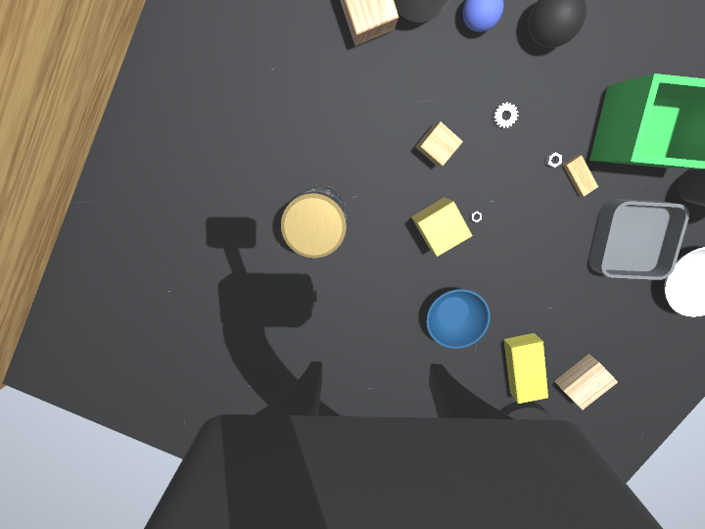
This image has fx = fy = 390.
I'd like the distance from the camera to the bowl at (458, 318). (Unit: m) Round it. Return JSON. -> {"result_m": 0.55}
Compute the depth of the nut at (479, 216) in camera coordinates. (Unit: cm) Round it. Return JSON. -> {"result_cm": 51}
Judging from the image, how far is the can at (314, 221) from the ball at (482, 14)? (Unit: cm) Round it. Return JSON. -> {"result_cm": 29}
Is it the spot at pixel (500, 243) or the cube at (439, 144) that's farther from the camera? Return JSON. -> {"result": "spot at pixel (500, 243)"}
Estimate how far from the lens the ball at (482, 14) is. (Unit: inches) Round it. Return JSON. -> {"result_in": 16}
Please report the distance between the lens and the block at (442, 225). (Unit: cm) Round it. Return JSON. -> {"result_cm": 47}
